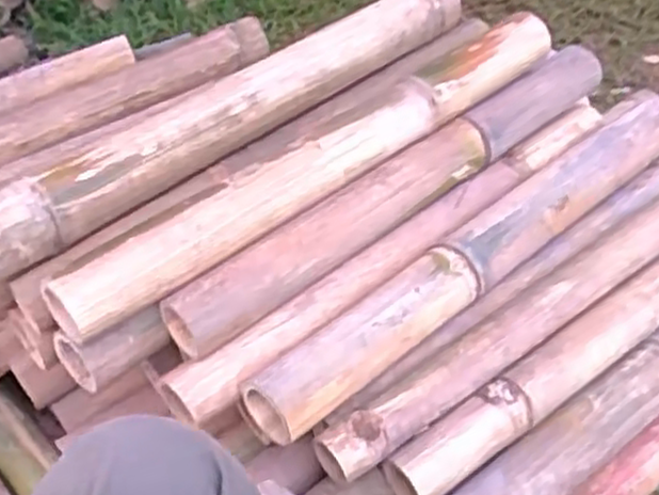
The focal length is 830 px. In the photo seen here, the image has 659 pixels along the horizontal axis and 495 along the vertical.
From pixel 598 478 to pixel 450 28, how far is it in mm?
518

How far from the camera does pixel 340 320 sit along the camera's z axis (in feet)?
2.458

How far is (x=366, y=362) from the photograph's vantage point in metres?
0.733

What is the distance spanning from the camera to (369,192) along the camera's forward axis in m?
0.816

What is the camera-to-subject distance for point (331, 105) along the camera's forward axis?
878 mm

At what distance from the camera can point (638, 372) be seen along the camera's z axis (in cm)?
80.8

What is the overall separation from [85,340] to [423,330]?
302 mm

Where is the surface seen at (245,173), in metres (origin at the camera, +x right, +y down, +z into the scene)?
(-0.078, -0.069, 0.773)

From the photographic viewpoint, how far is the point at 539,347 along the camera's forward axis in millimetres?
794

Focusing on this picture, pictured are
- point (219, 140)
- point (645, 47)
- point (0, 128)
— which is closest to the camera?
point (219, 140)

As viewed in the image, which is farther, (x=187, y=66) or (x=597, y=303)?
(x=187, y=66)

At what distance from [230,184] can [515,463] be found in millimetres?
364

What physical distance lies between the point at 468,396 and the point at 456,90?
1.052 ft

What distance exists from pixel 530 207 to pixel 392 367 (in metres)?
0.218

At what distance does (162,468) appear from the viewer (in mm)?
448

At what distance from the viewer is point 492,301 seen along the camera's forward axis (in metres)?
0.836

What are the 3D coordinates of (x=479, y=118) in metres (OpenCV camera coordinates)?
(0.162, -0.138, 0.892)

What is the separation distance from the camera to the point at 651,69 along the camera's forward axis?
1.478 metres

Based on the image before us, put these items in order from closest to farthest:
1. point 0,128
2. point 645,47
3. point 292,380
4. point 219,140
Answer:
point 292,380 → point 219,140 → point 0,128 → point 645,47

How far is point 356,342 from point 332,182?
0.165 meters

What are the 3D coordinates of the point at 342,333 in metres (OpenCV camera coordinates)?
(0.012, 0.076, 0.732)

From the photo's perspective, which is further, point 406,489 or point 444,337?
point 444,337
